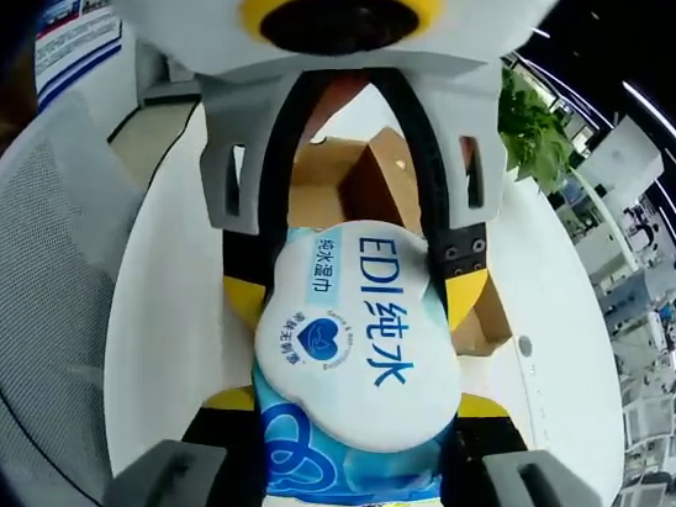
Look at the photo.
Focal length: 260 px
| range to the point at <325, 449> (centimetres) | 6.4 |
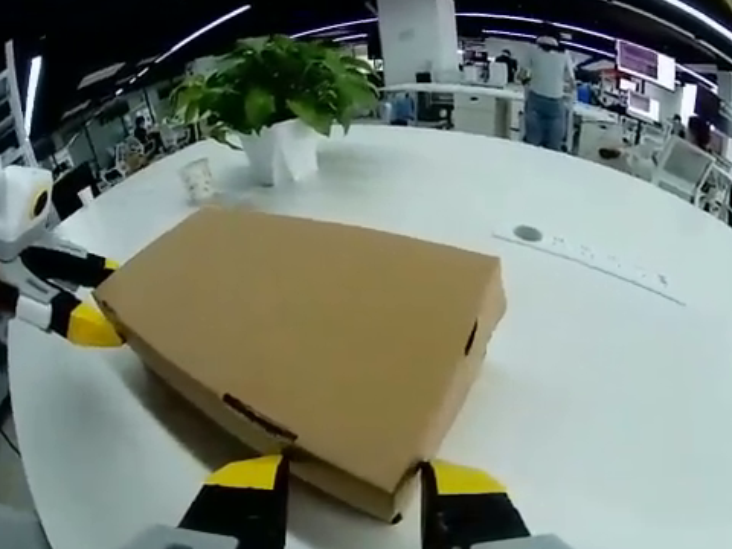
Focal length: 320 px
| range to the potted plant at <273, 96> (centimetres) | 44.6 |
